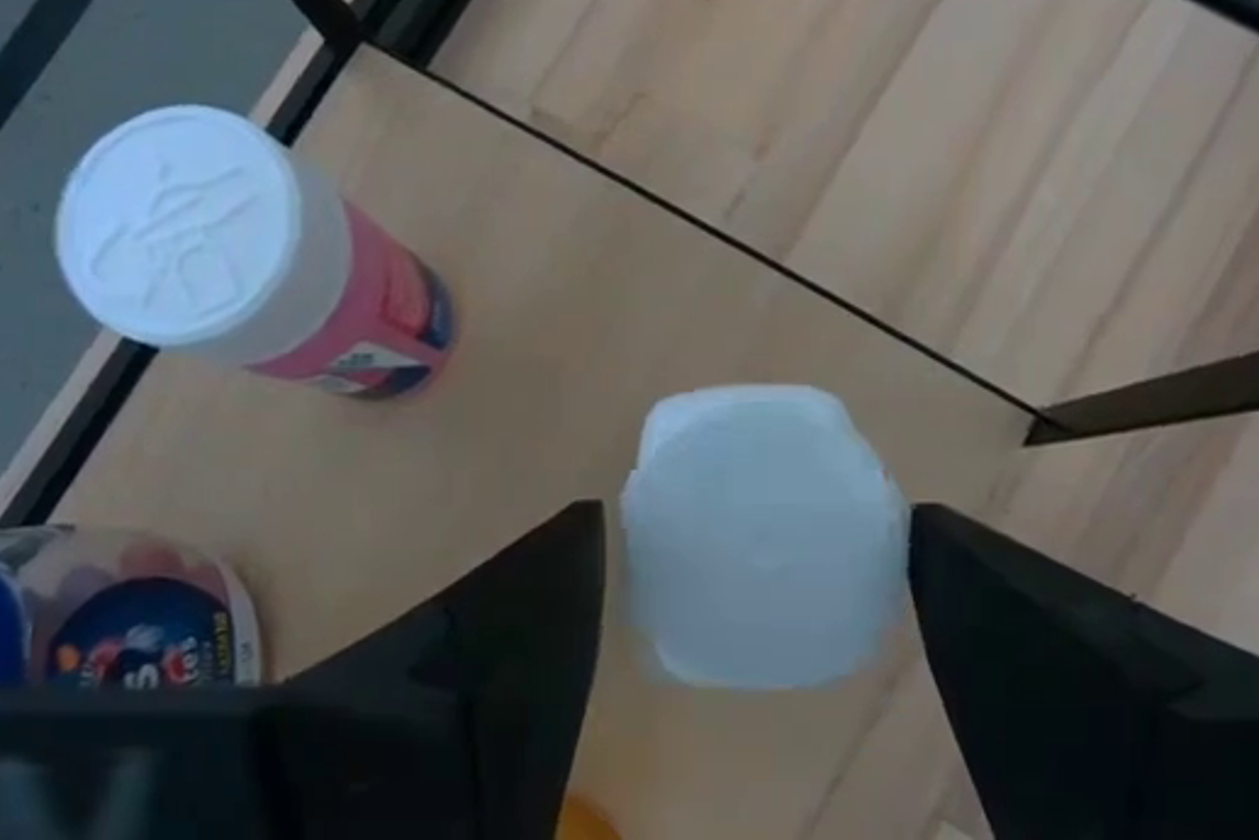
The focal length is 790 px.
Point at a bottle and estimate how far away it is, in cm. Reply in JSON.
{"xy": [232, 266], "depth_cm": 11.7}
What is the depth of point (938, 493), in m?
0.189
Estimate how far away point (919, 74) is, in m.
0.249
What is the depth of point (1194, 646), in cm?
6.7
